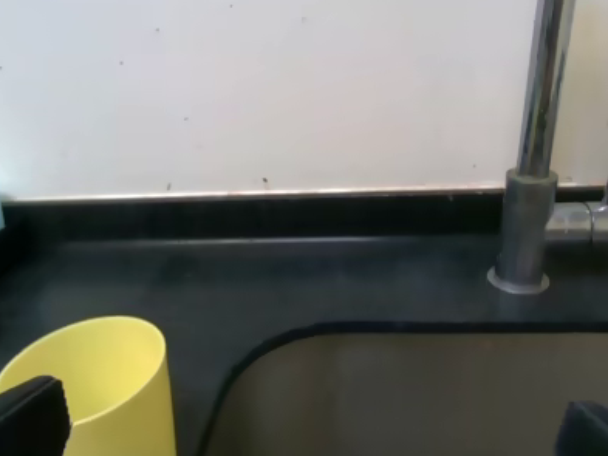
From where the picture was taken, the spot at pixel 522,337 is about 36 cm away.
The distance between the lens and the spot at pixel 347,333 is 38 cm.
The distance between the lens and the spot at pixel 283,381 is 37 cm.
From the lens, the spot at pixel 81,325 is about 26 cm away.
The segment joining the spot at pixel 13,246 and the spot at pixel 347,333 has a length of 34 cm.
